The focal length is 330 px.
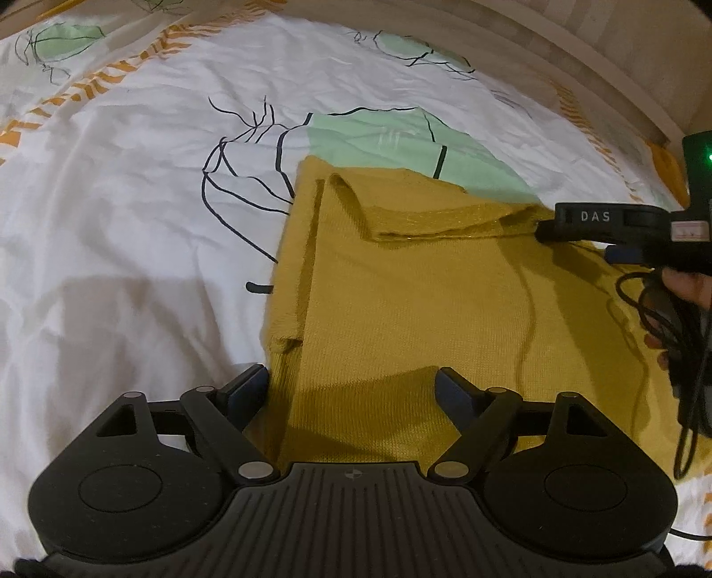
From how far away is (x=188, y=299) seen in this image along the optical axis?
141 mm

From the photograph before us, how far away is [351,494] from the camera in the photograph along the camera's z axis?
5.4 centimetres

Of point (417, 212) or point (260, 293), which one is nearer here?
point (260, 293)

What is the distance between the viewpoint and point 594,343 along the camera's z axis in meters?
0.180

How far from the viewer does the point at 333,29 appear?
0.519 metres

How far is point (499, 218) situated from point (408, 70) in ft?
1.257

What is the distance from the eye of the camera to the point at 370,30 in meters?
0.575

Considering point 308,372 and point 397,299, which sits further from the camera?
point 397,299

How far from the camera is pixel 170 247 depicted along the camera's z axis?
15.2cm

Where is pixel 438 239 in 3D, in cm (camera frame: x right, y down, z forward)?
(5.3, -3.6, 19.8)

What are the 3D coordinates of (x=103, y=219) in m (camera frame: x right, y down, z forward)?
(-0.145, -0.046, 0.148)

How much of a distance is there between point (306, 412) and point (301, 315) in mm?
45

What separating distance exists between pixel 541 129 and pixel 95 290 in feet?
1.985

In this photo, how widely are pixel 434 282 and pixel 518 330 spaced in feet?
0.187

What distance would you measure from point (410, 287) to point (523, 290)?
0.081 metres

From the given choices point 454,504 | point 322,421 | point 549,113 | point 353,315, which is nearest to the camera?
point 454,504

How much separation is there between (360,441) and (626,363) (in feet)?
0.680

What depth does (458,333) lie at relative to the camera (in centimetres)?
16.1

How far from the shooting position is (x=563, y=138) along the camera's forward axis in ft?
1.451

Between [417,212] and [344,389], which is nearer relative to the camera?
[344,389]

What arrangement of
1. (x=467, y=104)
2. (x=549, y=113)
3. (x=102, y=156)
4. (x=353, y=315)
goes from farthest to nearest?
(x=549, y=113)
(x=467, y=104)
(x=102, y=156)
(x=353, y=315)

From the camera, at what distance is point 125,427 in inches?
2.92

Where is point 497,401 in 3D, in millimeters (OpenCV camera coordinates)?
(44, 31, 91)
